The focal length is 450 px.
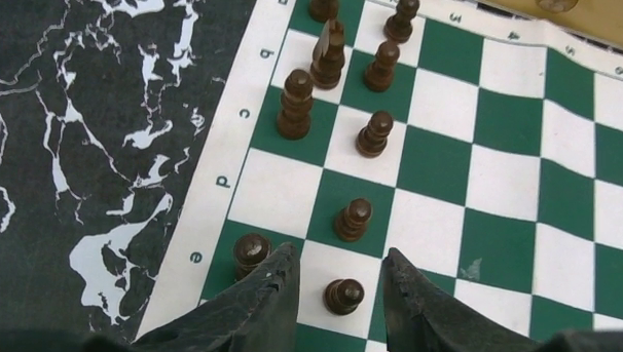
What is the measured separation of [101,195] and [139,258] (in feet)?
0.111

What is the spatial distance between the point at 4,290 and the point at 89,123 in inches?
3.15

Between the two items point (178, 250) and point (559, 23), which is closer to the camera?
point (178, 250)

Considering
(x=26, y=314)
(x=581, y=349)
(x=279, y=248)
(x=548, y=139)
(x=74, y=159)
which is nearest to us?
(x=581, y=349)

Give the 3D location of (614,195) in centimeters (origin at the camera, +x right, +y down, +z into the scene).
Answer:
(16.6, 1.0, 22.9)

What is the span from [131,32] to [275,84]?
3.05 inches

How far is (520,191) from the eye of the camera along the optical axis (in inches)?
8.79

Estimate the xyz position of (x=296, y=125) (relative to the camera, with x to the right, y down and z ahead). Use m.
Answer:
(-0.007, -0.023, 0.213)

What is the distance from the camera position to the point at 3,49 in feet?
0.742

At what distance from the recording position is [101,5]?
0.791ft

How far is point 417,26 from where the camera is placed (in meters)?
0.258

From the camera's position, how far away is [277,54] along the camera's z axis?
0.239m

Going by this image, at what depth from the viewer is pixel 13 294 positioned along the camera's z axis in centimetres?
18.5

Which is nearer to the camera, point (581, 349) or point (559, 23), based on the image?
point (581, 349)

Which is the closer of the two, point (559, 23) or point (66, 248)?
point (66, 248)

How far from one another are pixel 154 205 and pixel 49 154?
2.07 inches

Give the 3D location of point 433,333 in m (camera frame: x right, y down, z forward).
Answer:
(0.021, 0.027, 0.074)

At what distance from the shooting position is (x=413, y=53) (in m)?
0.250

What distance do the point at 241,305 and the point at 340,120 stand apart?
0.150 m

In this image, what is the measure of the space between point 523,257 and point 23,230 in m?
0.228

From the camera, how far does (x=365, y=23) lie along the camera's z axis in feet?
0.833

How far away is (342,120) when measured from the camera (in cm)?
22.9

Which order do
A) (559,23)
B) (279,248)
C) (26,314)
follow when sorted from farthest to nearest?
(559,23) > (26,314) > (279,248)
